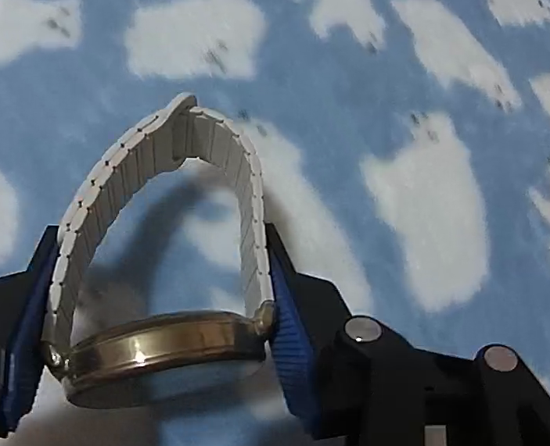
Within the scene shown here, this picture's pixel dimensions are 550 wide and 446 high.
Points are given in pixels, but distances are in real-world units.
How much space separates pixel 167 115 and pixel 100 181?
26 mm

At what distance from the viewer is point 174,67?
0.566 feet

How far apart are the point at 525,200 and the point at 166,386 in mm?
164

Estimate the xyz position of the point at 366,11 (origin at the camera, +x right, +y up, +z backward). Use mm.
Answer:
(48, 98, -213)

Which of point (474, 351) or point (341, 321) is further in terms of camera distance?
point (474, 351)

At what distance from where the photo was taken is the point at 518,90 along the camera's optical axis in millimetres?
218

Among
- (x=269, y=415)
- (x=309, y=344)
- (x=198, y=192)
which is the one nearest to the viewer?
(x=309, y=344)

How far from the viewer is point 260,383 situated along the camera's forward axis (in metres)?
0.136

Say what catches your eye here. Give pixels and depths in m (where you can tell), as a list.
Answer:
- wristwatch (158, 354): 0.083 m
- blue blanket (1, 26): 0.161 m
- pale link band (182, 151)

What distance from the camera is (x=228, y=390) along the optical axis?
132mm

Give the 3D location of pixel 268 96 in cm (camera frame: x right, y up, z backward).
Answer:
(-0.2, 4.7, -17.7)

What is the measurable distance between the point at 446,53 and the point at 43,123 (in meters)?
0.183

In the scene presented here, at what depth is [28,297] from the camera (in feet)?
0.272

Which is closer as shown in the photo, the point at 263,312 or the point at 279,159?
the point at 263,312

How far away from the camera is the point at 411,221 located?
0.170 meters

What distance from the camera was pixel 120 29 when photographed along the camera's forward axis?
0.174m

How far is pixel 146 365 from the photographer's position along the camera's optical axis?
83 mm

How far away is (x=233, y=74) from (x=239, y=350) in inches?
4.71
